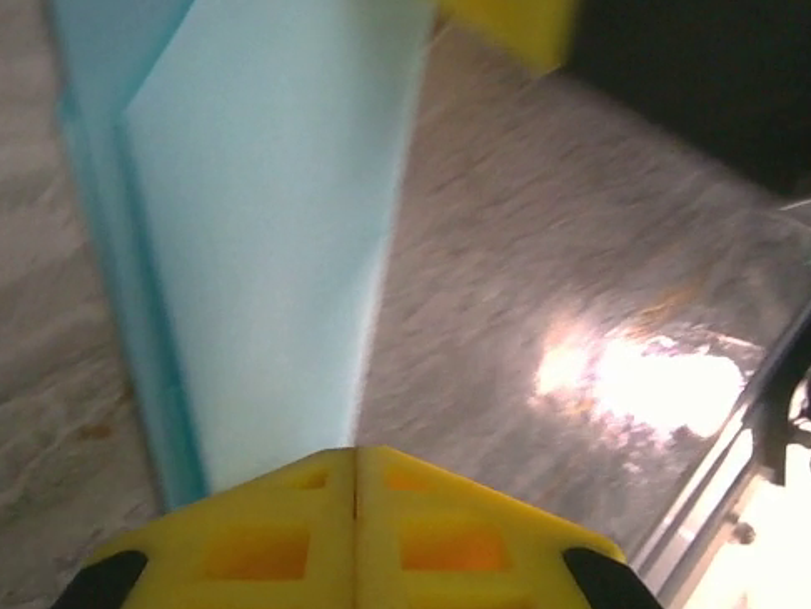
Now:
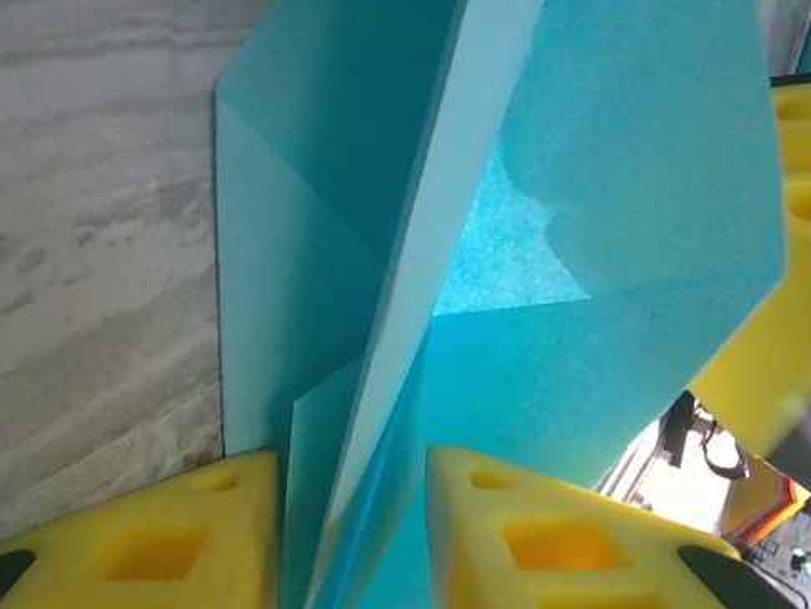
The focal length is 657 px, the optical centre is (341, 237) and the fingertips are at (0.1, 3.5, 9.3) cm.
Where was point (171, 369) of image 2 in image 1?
[49, 344]
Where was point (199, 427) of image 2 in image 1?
[92, 401]
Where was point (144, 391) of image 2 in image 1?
[22, 363]
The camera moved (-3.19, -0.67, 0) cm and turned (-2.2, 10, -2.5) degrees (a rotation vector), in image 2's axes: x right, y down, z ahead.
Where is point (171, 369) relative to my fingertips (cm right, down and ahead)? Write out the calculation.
In image 1: (49, 344)
Lens distortion: small
With the camera's turn undone = (49, 344) rotated by (2.2, -10, 2.5) degrees = (-104, 311)
Parallax in x = -104 − 171 = -275 px
Pixels from centre = -104 − 341 = -445 px
Depth = (focal length × move right − pixels from centre × move ahead) / parallax = (657 × (-3.19) − (-445) × 0) / (-275) = (-2095.83 − 0) / (-275) = -2095.83 / (-275) = 7.6 cm
Right of the camera = (x − centre x) × depth / focal length = (171 − 341) × 7.6 / 657 = -2.0 cm
Down from the camera = (y − centre y) × depth / focal length = (369 − 237) × 7.6 / 657 = 1.5 cm
From the fingertips = (right, down, depth) − fingertips = (-2.0, 1.5, 7.6) − (0.1, 3.5, 9.3) = (-2.1, -2.0, -1.7) cm
If I closed now, would that point be between the fingertips? no
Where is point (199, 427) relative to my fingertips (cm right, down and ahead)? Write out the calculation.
In image 1: (92, 401)
Lens distortion: small
With the camera's turn undone = (92, 401) rotated by (2.2, -10, 2.5) degrees = (-54, 373)
Parallax in x = -54 − 199 = -253 px
Pixels from centre = -54 − 341 = -395 px
Depth = (focal length × move right − pixels from centre × move ahead) / parallax = (657 × (-3.19) − (-395) × 0) / (-253) = (-2095.83 − 0) / (-253) = -2095.83 / (-253) = 8.3 cm
Right of the camera = (x − centre x) × depth / focal length = (199 − 341) × 8.3 / 657 = -1.8 cm
Down from the camera = (y − centre y) × depth / focal length = (427 − 237) × 8.3 / 657 = 2.4 cm
From the fingertips = (right, down, depth) − fingertips = (-1.8, 2.4, 8.3) − (0.1, 3.5, 9.3) = (-1.9, -1.1, -1.0) cm
If I closed now, would that point be between the fingertips? maybe
